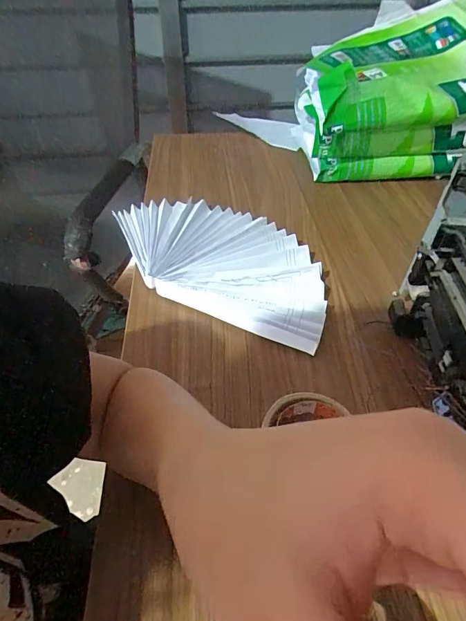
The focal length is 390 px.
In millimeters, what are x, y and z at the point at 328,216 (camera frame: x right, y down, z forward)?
(157, -156, 639)

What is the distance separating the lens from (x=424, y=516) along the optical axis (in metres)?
0.071

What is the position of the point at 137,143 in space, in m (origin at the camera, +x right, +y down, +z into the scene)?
(-0.233, -0.406, 0.941)

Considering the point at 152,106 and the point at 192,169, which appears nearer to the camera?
the point at 192,169

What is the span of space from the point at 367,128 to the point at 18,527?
65.4 centimetres

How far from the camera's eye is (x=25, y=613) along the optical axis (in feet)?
0.737

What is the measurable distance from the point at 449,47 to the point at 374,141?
0.212 metres

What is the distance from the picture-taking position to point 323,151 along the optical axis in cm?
68.4

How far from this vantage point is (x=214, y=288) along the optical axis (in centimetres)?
46.5

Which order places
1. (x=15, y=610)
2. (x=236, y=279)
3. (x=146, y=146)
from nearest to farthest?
(x=15, y=610)
(x=236, y=279)
(x=146, y=146)

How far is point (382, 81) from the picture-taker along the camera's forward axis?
588mm

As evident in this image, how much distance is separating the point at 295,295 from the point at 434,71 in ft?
1.561

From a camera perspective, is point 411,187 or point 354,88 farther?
point 411,187

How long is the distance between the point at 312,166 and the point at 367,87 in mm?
152

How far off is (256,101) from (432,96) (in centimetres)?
95.6

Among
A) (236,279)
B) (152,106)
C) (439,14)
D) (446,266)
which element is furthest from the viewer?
(152,106)

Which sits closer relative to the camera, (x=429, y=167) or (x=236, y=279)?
(x=236, y=279)

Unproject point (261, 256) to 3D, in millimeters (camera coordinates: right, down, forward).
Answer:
(37, -72, 516)

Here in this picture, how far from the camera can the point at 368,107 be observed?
56.5 cm

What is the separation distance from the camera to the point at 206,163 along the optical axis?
0.773 metres

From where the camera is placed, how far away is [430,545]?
7.1 centimetres

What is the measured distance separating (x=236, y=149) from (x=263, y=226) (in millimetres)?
324

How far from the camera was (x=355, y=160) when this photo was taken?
67.7cm
